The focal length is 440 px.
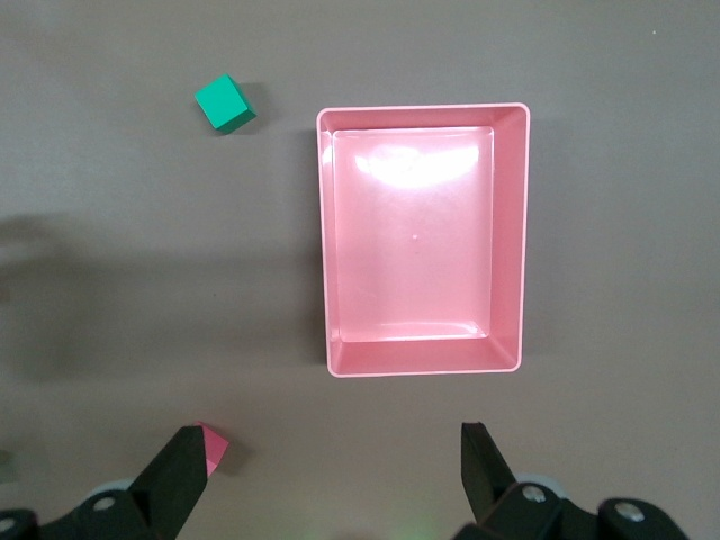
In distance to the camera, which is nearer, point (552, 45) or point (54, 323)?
point (552, 45)

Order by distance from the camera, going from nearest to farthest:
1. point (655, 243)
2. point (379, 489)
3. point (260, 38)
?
1. point (260, 38)
2. point (655, 243)
3. point (379, 489)

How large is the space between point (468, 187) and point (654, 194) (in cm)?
26.0

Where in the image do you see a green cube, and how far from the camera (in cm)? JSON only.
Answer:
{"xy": [225, 104], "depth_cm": 53.3}

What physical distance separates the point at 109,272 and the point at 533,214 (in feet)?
1.987

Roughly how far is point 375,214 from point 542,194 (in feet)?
0.765

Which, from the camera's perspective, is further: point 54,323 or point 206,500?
point 206,500

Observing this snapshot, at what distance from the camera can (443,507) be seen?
692 millimetres

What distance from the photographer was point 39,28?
0.557m

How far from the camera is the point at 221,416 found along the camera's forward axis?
66.1cm

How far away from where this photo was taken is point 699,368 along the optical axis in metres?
0.647

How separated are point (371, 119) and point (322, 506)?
1.932 ft

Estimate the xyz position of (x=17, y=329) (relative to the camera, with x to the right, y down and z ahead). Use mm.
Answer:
(-507, 84, 633)

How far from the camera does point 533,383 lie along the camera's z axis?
0.651m

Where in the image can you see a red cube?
(213, 449)

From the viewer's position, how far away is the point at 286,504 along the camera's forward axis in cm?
69.1

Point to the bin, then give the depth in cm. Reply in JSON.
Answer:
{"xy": [518, 236], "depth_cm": 52.6}

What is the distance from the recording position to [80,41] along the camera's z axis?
1.837ft

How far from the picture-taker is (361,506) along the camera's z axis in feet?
2.269

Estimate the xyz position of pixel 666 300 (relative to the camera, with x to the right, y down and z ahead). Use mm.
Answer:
(443, 42, 627)
